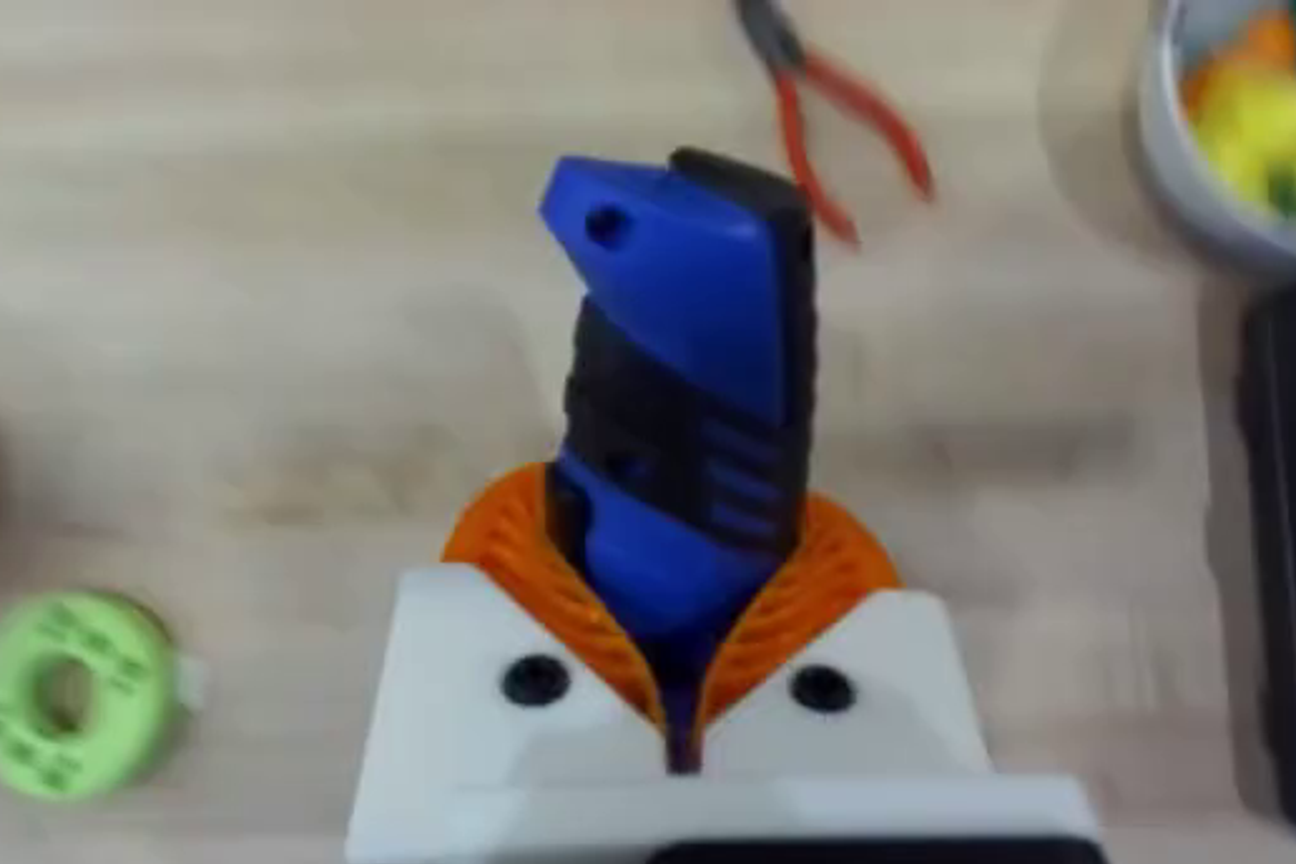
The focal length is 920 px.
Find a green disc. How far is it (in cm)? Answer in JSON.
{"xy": [69, 696], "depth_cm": 42.5}
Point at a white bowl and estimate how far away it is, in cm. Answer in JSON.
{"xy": [1282, 139], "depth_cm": 37.4}
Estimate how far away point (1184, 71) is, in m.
0.392
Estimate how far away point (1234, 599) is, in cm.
42.2
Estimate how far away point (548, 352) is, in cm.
44.0
